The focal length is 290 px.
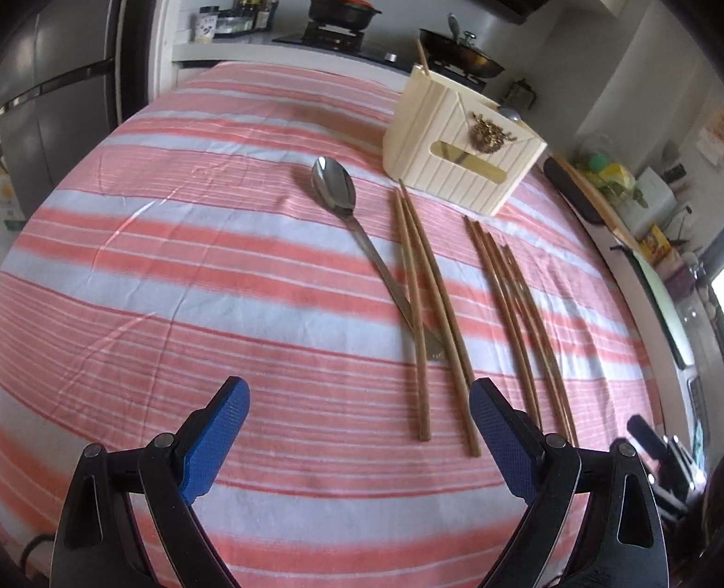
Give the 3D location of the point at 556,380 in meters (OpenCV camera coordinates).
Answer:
(0.176, 0.077, 0.209)

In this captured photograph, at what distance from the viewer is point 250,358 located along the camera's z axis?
14.6 cm

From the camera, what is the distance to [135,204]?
17.5 centimetres

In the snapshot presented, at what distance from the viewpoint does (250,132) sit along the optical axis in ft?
0.91

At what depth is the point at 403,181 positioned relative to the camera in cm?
29.8

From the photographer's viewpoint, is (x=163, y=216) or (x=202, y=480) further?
(x=163, y=216)

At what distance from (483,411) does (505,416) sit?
1.6 centimetres

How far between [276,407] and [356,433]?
44 millimetres

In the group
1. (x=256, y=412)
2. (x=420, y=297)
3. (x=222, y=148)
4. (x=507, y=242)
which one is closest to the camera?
(x=256, y=412)

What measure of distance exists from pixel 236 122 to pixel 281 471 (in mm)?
358

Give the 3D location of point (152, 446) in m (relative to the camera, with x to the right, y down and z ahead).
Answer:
(-0.061, 0.044, 0.058)

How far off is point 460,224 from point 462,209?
3.7 centimetres

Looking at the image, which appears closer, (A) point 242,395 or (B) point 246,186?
(A) point 242,395

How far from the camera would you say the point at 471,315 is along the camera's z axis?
0.22 meters

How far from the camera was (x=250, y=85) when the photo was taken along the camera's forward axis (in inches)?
14.93

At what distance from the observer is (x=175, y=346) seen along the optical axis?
0.436 feet

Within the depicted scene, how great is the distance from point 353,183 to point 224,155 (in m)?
0.14

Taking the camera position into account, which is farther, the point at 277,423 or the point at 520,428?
the point at 277,423

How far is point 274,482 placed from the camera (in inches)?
4.40

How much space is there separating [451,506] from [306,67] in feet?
2.58

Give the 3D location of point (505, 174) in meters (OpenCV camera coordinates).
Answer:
(0.161, -0.135, 0.275)

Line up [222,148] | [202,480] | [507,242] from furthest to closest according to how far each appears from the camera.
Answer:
[507,242] → [222,148] → [202,480]

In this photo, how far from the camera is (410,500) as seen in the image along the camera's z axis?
0.12 m
